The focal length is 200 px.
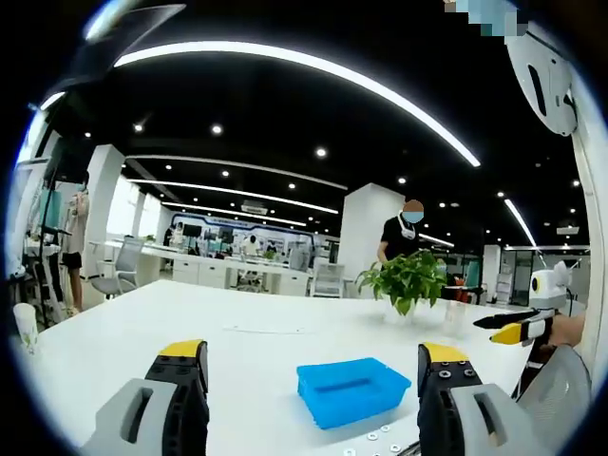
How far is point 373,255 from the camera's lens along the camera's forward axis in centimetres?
323.9

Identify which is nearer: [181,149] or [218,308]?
[218,308]

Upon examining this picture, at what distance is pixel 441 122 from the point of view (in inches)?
57.87

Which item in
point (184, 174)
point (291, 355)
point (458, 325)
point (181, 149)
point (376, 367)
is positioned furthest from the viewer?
point (184, 174)

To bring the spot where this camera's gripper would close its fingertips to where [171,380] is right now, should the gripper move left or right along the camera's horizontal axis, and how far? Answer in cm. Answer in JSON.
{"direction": "left", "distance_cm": 6.2}

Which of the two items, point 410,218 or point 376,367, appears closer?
point 376,367

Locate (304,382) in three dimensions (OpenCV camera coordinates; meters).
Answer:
(-0.016, 0.205, 0.257)

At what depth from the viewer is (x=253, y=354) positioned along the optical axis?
40.3cm

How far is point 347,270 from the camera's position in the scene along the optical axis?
3.604 meters

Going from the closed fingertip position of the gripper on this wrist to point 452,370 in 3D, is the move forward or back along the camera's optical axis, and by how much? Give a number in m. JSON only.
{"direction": "back", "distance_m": 0.052}

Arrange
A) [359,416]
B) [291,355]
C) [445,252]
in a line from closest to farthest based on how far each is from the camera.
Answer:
1. [359,416]
2. [291,355]
3. [445,252]

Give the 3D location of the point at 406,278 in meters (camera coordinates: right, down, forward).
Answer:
(0.346, 0.117, 0.702)

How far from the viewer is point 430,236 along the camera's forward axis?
197.21 inches

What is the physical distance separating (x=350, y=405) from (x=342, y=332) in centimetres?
45.0

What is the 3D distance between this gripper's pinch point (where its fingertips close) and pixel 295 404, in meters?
0.240

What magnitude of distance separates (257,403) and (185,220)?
6.624 meters

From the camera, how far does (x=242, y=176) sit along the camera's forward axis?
13.757ft

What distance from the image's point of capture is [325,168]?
3.519 metres

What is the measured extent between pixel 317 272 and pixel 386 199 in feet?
5.996

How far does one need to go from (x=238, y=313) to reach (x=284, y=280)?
7.196 ft

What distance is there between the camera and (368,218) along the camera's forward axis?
333.2 centimetres

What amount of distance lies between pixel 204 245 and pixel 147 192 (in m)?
2.759

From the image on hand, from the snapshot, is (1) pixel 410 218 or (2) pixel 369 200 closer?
(1) pixel 410 218

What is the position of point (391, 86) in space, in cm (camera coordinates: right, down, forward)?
(68.0, -143.0, 125.0)

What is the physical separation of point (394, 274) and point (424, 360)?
731 mm

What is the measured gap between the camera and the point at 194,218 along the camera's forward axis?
5429mm

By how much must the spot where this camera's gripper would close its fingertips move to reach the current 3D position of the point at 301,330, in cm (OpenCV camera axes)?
(-4.8, 21.5, 51.3)
